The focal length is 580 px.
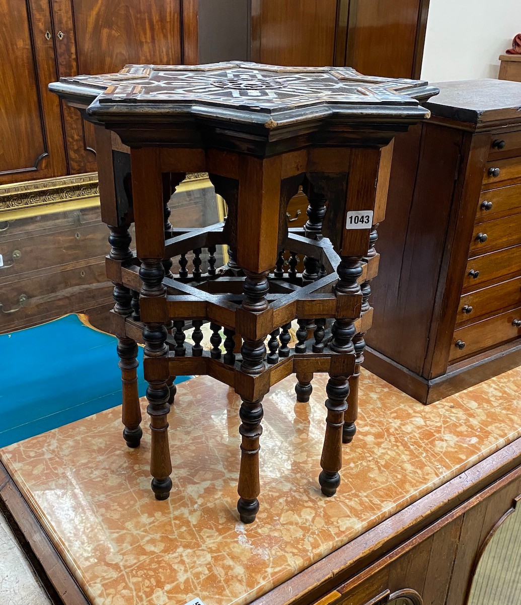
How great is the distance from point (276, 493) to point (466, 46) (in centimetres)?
309

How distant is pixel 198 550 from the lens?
99 centimetres

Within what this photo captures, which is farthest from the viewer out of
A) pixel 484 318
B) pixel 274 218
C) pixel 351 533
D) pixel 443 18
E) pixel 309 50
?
pixel 443 18

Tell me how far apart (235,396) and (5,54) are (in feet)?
3.60

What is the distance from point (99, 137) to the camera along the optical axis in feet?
3.06

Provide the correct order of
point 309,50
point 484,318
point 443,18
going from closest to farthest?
point 484,318 → point 309,50 → point 443,18

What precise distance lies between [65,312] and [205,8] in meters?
1.29

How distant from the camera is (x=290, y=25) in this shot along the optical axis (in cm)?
211

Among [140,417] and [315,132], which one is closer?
[315,132]

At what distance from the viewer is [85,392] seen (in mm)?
1481

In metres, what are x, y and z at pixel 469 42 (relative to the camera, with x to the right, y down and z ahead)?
(1.20, -1.50, 3.31)

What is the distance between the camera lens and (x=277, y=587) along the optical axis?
95 centimetres

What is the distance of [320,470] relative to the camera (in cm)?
117

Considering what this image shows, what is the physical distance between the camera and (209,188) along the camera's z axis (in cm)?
204

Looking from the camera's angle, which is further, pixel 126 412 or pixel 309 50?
pixel 309 50

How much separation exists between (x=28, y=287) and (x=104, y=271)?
262mm

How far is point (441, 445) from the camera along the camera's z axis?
4.16 ft

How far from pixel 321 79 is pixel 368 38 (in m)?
1.48

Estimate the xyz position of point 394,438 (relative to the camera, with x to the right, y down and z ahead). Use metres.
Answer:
(0.30, 0.30, 1.28)

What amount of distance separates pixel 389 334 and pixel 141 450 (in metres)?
0.67

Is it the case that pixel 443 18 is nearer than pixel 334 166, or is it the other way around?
pixel 334 166

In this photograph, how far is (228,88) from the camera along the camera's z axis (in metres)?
0.88

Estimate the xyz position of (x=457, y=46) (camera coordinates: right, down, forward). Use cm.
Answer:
(111, -144, 324)
